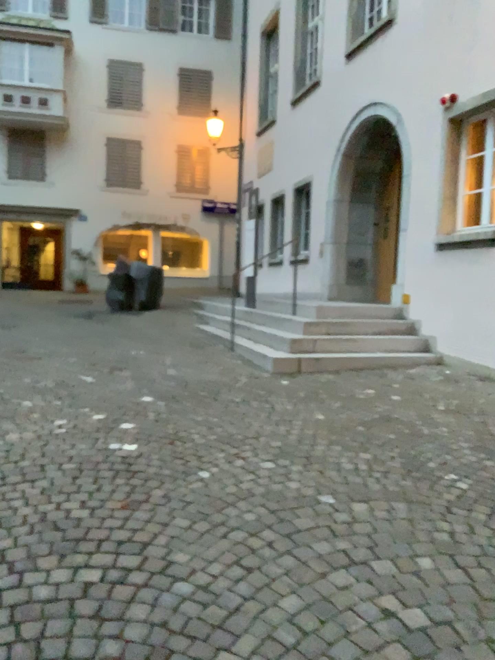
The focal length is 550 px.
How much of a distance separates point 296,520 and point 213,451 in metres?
1.00

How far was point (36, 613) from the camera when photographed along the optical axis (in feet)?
6.56

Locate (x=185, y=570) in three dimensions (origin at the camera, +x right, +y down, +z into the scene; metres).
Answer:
(-0.25, 1.02, 2.30)

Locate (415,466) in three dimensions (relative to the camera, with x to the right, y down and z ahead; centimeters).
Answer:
(103, 88, 340)

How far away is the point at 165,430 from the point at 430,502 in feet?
6.10

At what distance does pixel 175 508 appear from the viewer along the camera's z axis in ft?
9.23

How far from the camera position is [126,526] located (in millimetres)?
2621

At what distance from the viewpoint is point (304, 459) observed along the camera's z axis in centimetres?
349

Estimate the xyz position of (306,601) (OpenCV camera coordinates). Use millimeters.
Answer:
(231, 1063, 2121)

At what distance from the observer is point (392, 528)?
2652mm

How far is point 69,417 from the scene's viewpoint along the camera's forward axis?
4152mm

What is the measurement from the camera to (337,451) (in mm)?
3633

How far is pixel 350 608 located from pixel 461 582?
0.51 m

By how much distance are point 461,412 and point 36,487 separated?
10.6ft

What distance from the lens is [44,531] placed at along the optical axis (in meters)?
2.56

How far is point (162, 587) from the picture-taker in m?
2.18
